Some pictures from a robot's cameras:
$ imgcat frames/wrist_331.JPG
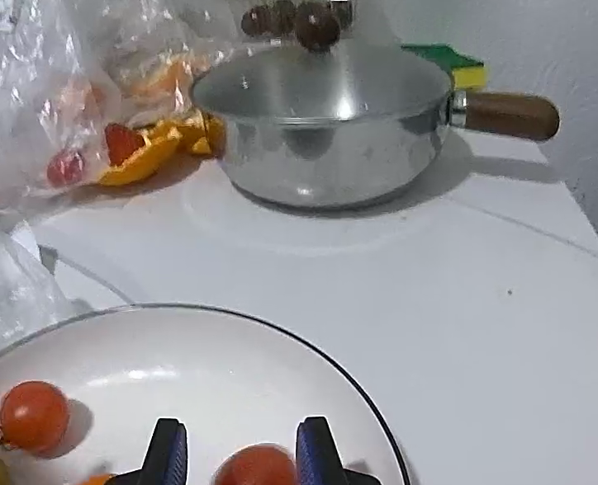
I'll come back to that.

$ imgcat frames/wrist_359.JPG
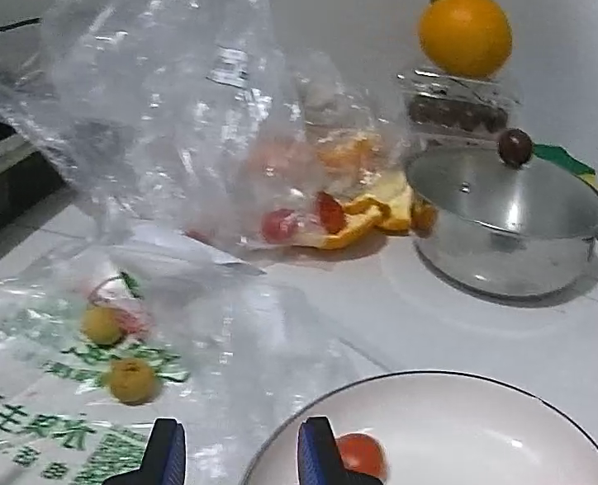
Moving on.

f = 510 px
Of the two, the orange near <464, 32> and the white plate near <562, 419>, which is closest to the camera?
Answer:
the white plate
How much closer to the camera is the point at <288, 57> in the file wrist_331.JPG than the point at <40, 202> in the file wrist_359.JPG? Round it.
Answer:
17 cm
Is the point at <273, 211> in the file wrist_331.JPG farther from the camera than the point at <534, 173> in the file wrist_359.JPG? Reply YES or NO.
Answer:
NO
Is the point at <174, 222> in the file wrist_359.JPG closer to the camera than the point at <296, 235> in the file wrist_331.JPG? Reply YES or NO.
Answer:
NO
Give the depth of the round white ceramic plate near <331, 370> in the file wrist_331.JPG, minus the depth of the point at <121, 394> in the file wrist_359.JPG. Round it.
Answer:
-10 cm
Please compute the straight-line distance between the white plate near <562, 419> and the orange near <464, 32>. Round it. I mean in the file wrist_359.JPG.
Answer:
~37 cm
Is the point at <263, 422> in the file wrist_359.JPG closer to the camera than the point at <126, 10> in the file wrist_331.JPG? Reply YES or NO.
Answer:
YES
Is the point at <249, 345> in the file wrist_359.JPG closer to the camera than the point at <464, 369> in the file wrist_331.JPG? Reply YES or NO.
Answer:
NO
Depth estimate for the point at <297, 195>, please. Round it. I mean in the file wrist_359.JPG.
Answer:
~40 cm
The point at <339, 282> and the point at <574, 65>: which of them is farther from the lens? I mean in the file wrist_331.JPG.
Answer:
the point at <574, 65>
